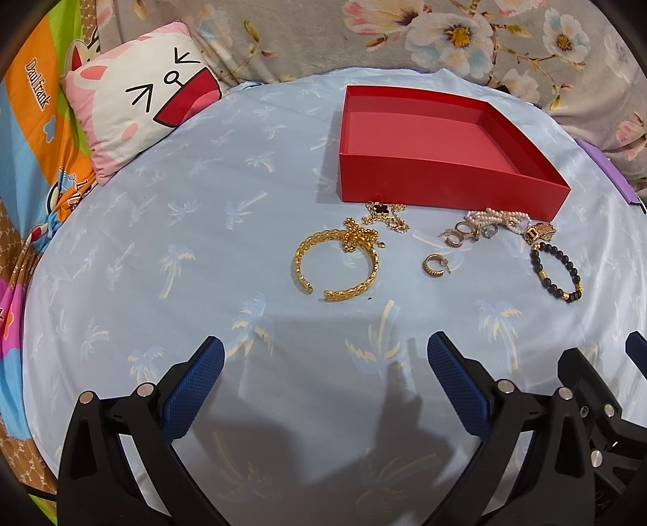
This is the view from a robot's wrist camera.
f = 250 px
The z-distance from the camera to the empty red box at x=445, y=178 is 0.179 m.
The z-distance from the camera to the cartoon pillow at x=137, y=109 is 0.317 m.
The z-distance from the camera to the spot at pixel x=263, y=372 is 0.137 m.
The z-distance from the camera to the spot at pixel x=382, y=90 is 0.312 m.
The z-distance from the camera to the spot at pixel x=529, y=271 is 0.158 m.
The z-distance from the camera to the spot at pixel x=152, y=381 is 0.131 m.
